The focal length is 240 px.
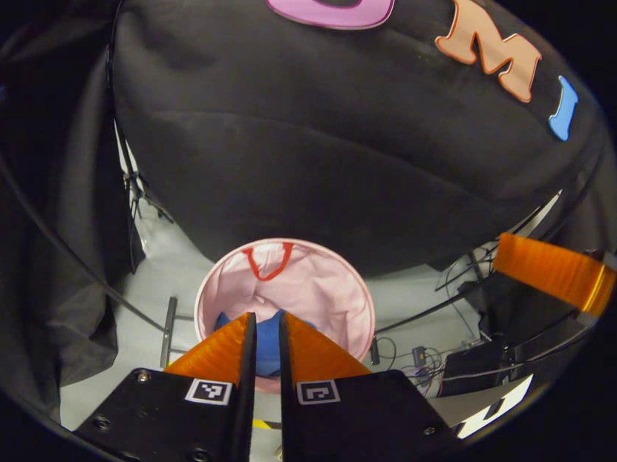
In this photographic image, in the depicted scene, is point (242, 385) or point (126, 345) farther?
point (126, 345)

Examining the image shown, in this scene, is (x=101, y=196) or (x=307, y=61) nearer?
(x=307, y=61)

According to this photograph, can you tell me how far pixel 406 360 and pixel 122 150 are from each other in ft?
4.071

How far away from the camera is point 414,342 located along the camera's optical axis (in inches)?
31.57

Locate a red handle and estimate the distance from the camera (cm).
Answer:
(266,261), 46.9 cm

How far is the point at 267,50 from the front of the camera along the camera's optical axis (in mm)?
325

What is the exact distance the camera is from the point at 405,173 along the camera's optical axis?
52.6 centimetres

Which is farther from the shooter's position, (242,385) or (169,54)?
(169,54)

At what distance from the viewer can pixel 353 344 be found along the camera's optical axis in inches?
15.42

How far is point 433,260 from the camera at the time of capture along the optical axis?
2.408 ft

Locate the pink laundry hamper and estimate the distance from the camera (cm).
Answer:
[327,285], 52.6 cm

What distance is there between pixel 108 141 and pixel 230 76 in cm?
35.4

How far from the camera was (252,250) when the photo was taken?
0.439m

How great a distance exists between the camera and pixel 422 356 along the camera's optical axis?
76.6 cm

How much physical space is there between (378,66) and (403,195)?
0.358 m

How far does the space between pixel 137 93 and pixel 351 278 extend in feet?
2.192

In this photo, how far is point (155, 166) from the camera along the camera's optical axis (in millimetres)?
503

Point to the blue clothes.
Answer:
(268, 348)

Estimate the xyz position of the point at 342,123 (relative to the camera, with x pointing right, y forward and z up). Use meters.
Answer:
(0.079, 0.447, 0.252)

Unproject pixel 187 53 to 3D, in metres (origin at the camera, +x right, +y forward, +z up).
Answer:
(-0.227, 0.304, 0.417)

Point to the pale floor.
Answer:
(144, 279)
